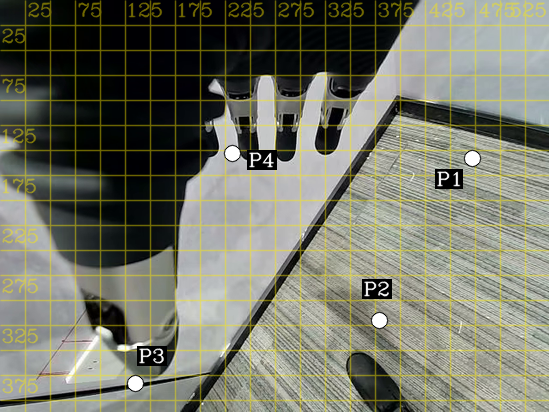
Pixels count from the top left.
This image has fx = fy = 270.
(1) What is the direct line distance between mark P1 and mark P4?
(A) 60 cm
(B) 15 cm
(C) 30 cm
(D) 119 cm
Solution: A
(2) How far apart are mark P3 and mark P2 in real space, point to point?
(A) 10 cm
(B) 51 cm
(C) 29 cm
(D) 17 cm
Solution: B
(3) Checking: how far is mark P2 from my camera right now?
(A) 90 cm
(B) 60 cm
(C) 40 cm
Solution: B
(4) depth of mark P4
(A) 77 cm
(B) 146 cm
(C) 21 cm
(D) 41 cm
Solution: D
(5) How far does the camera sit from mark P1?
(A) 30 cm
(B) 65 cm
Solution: B
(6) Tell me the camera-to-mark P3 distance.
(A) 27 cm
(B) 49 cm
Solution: B
